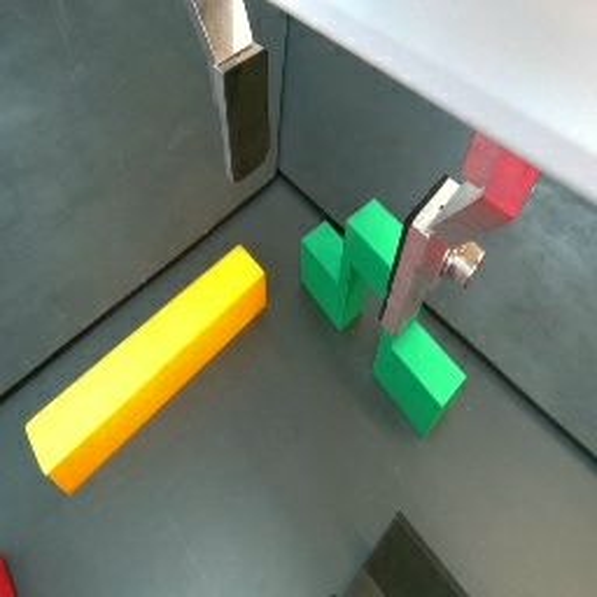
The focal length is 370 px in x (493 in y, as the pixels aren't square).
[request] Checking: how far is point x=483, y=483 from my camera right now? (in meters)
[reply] About 0.282 meters.
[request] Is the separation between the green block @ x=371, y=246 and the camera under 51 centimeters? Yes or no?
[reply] yes
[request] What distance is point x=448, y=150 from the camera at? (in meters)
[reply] Roughly 0.301 meters.
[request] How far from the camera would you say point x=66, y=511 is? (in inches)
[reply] Looks like 10.6 inches.
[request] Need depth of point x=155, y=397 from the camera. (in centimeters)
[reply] Point x=155, y=397 sits about 29.7 centimeters away.
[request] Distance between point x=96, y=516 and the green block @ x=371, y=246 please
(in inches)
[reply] Approximately 9.9 inches.
